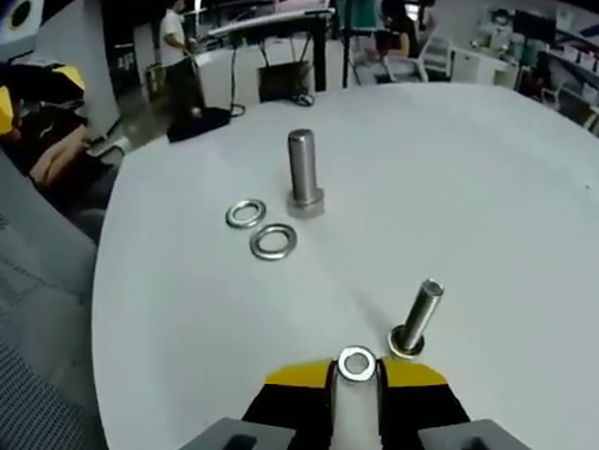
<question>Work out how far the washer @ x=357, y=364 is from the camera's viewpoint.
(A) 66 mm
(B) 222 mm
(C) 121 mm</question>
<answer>C</answer>
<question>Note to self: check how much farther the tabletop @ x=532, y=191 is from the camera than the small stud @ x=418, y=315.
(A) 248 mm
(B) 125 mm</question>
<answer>B</answer>
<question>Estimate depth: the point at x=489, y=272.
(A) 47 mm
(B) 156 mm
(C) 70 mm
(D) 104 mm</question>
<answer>B</answer>
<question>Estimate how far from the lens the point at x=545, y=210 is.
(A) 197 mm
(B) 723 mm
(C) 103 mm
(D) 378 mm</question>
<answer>A</answer>
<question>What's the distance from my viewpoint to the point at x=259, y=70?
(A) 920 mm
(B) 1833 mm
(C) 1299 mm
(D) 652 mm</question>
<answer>B</answer>
